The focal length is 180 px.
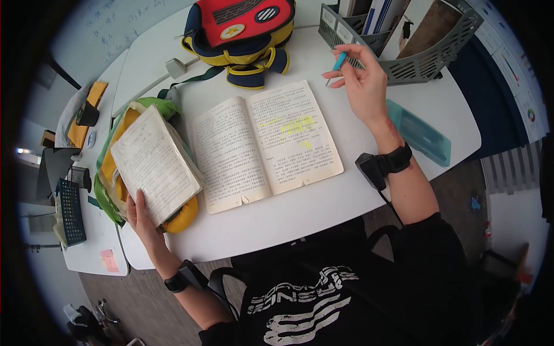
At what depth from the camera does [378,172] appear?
0.270m

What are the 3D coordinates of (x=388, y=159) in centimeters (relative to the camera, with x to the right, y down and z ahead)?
(16.7, -3.0, 25.0)

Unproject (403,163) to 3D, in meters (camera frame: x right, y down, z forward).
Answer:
(0.192, -0.023, 0.238)

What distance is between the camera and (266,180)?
0.310m

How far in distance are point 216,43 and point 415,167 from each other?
47.3 centimetres

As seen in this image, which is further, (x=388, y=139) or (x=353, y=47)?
(x=388, y=139)

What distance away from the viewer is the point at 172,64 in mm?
313

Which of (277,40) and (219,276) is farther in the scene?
(219,276)

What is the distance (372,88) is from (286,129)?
0.171 metres

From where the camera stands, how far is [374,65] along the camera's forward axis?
18.8cm

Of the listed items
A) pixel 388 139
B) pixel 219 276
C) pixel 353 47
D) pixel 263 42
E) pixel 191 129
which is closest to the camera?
pixel 353 47

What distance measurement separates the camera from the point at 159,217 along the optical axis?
10.28 inches

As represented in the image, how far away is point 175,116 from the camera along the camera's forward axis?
12.41 inches

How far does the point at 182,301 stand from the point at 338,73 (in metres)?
0.534

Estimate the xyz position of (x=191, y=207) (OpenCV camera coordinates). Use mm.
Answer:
(-173, 53, 292)

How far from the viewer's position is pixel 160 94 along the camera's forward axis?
1.094 ft

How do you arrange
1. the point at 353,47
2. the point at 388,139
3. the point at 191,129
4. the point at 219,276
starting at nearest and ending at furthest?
the point at 353,47 < the point at 388,139 < the point at 191,129 < the point at 219,276

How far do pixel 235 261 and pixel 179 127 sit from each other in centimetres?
43.0

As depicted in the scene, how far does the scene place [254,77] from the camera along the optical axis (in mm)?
321

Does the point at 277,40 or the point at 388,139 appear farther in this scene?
the point at 277,40

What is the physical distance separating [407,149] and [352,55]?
0.178 metres

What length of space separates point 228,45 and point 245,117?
0.569ft

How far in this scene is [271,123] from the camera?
1.062 feet
